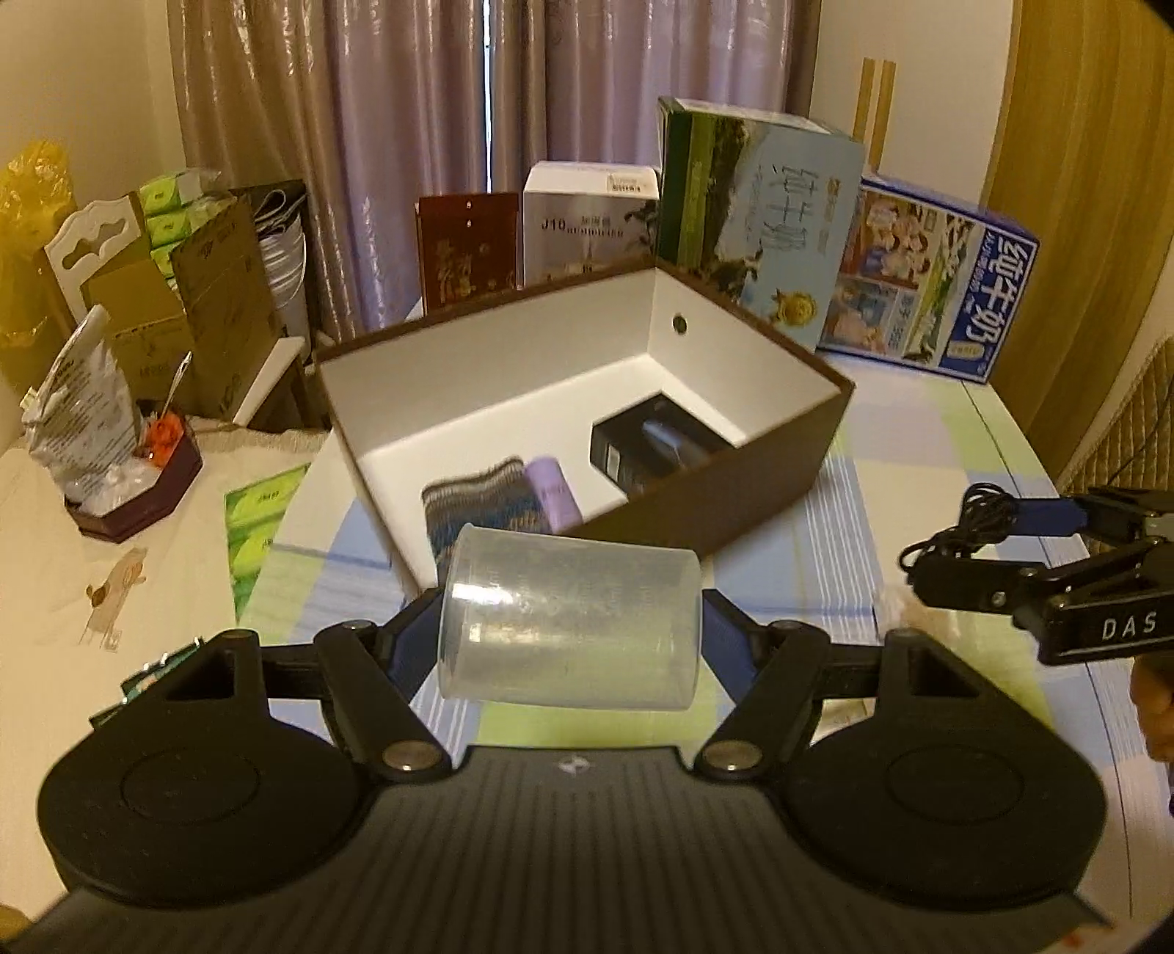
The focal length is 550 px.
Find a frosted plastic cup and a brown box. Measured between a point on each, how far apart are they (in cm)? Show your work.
Frosted plastic cup: at (544, 621), depth ≈ 13.5 cm
Brown box: at (470, 385), depth ≈ 48.9 cm
Offset in the image plane ≈ 14.2 cm
Depth offset = 48.9 − 13.5 = 35.4 cm
Straight-line distance = √(offset in the image plane² + depth offset²) = √(14.2² + 35.4²) = 38.1 cm
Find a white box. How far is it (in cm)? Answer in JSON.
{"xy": [588, 216], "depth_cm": 49.9}
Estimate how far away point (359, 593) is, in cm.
37.0
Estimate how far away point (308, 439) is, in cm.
88.0
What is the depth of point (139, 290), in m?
0.747
